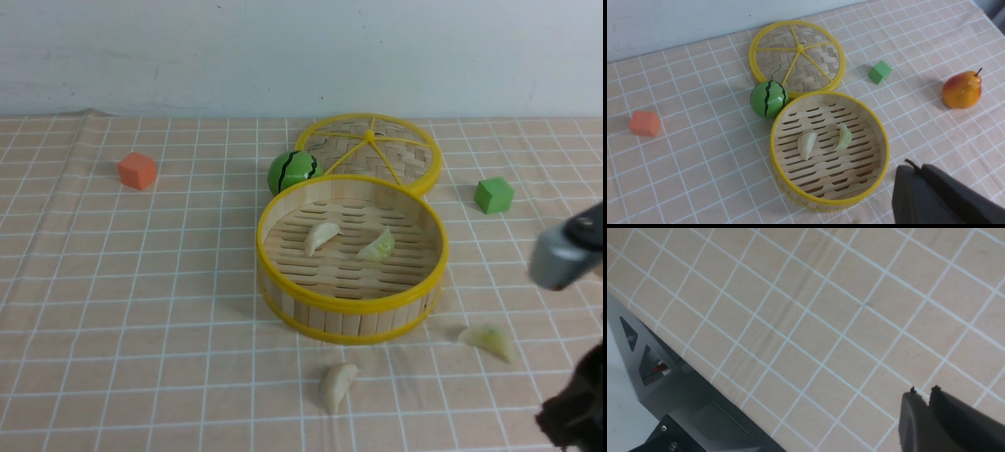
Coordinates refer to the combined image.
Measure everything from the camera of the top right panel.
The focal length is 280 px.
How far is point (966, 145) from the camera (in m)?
0.640
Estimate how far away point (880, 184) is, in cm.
56.5
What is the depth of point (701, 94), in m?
0.592
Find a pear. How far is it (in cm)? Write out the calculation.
Position in the image: (962, 90)
Edge pixels: (962, 72), (962, 109)
Size in pixels = 109 − 72 = 37 px
Real size ≈ 8.0 cm
Depth = focal length × real size ÷ size in pixels = 280 × 8.0 ÷ 37 = 60.5 cm
